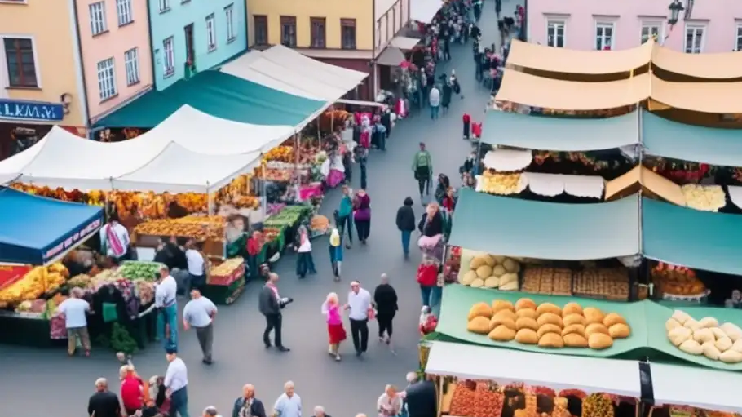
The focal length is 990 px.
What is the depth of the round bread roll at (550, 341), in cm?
1210.9
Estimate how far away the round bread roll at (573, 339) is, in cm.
1210.9
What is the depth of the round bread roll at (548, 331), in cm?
1235.2
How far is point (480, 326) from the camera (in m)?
12.45
